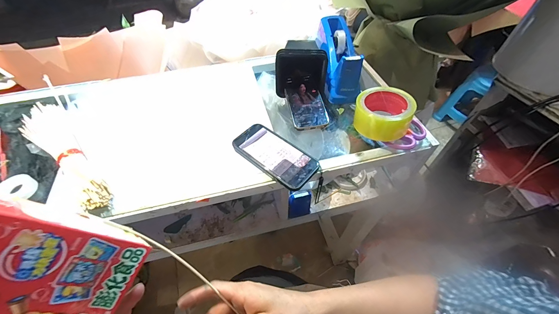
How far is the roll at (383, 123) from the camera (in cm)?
45.9
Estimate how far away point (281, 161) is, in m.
0.440
